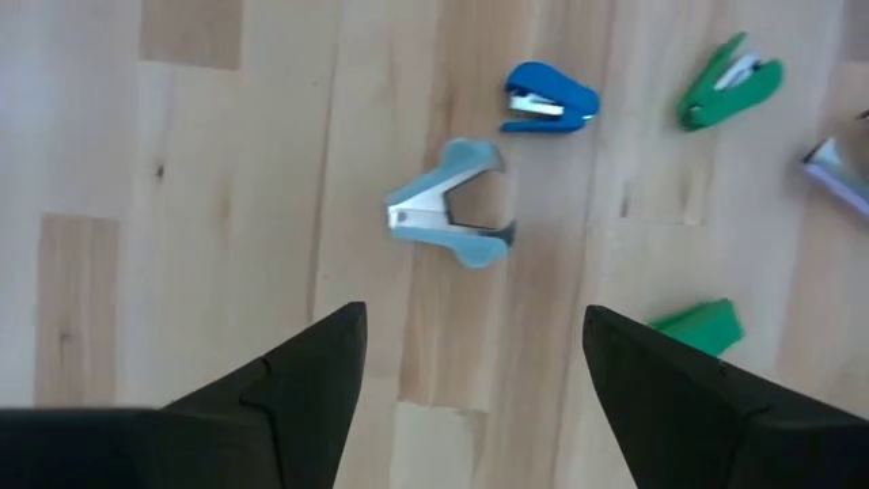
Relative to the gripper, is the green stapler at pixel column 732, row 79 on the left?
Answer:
Nope
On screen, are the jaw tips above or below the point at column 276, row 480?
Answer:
The jaw tips appear above the point at column 276, row 480 in the picture.
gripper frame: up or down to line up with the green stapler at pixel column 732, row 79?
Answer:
For pointing at the green stapler at pixel column 732, row 79, the required vertical shift in the tool frame is up.
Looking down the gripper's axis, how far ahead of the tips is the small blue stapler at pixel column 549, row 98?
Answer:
Estimated 9.6 centimeters.
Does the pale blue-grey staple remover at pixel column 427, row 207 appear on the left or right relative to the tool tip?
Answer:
From what I can see, left.
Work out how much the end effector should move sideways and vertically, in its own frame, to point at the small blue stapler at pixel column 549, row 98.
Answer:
It's 3.6 centimeters right and 5.0 centimeters up in the gripper's frame.
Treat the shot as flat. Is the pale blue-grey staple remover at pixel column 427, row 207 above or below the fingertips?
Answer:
In the shot, the pale blue-grey staple remover at pixel column 427, row 207 is above the fingertips.
